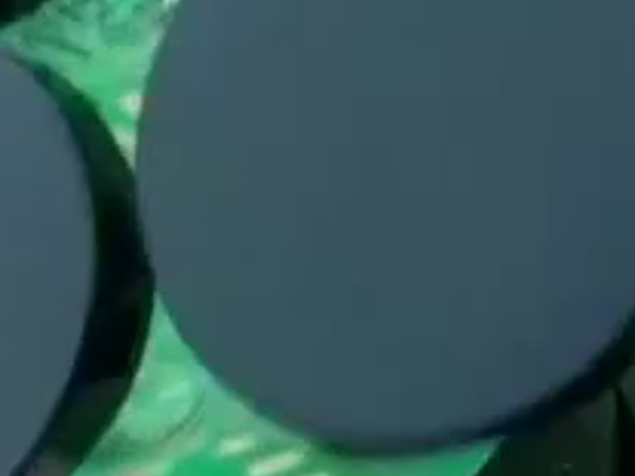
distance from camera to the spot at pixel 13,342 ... 8.6 cm
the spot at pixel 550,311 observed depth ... 7.0 cm
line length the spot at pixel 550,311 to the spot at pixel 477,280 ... 0.6 cm
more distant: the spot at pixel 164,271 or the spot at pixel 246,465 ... the spot at pixel 246,465
